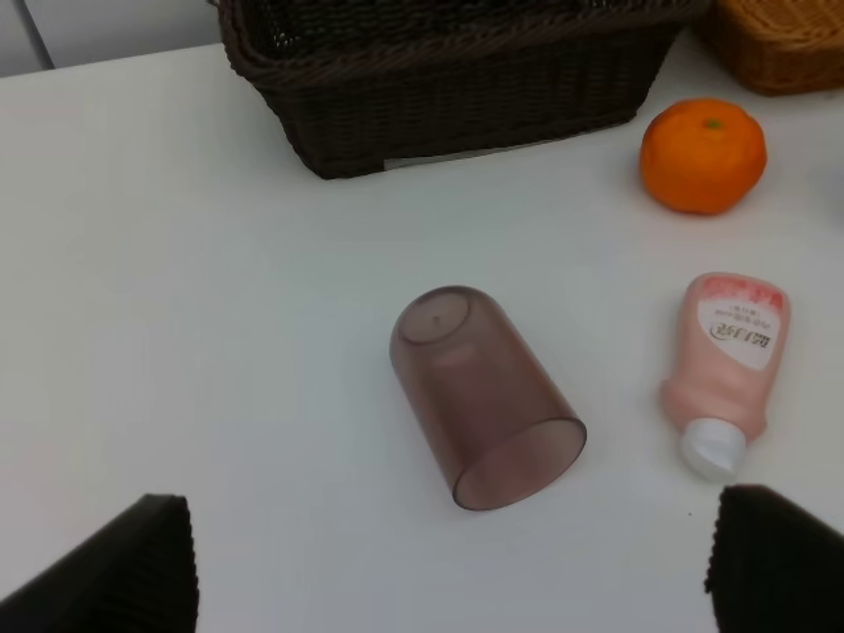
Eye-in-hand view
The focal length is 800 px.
> What's the z-distance of the light orange-brown wicker basket @ <781, 46> from the camera? Roughly is fine. Tell me briefly.
Roughly 47 cm from the viewpoint.
> left/right + up/down from the tool axis to the dark basket @ <371, 82>
Roughly is fine. Tell me briefly.
Slide 3 cm to the left and 2 cm up.
> the orange less than 51 cm from the end effector fingertips
Reply YES or NO.
YES
